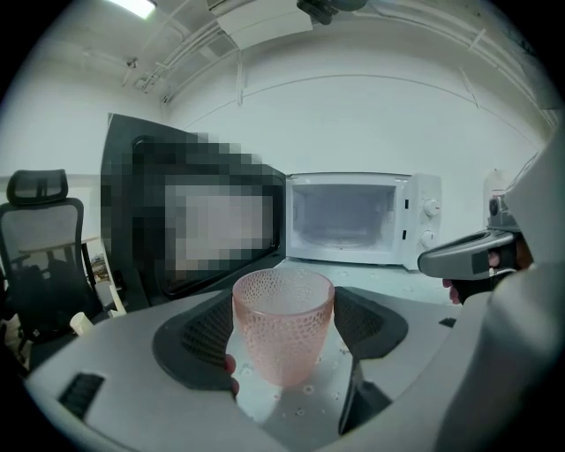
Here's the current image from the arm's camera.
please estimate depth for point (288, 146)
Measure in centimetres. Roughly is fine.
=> 97 centimetres
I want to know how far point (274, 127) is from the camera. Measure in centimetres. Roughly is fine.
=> 98 centimetres
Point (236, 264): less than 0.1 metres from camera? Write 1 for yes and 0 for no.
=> 0
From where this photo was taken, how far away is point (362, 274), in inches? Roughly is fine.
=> 11 inches
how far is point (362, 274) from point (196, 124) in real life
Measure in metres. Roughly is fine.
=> 2.13 metres
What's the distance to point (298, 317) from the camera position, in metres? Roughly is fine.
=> 0.07 metres
